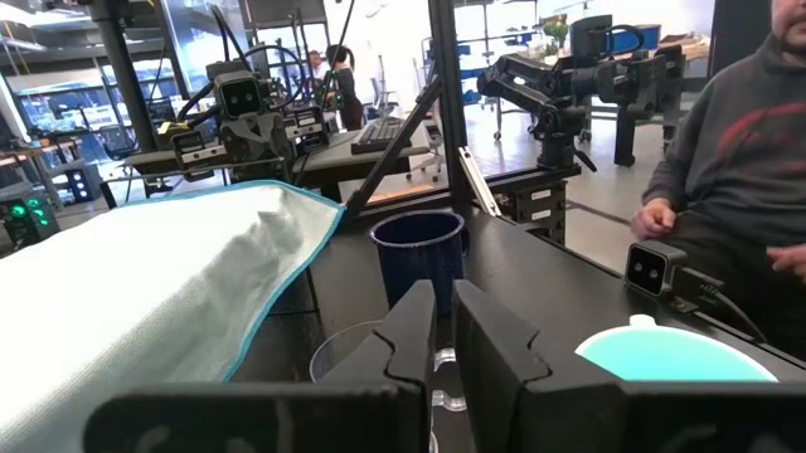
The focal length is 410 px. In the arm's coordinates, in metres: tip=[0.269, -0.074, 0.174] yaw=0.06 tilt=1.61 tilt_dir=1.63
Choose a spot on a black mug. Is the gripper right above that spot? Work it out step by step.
Black mug: at (423, 257)
Where the gripper would land: below the image
Offset right in the image ≈ -0.008 m
Offset up in the image ≈ 0.271 m
Image right, in the arm's axes = (cos(yaw), sin(yaw)) = (cos(0.06), sin(0.06)) = (0.998, 0.060)
Image up, in the arm's axes = (-sin(yaw), cos(yaw)) = (-0.060, 0.998)
Move = offset right × image right + offset up × image up = -0.008 × (0.998, 0.060) + 0.271 × (-0.060, 0.998) = (-0.024, 0.270) m
Target = tip + move = (0.269, -0.074) + (-0.024, 0.270) = (0.245, 0.196) m
Length of the move = √((-0.024)² + 0.270²) = 0.271 m
Lined up (within 0.02 m)? 0.271 ≥ 0.02, so no
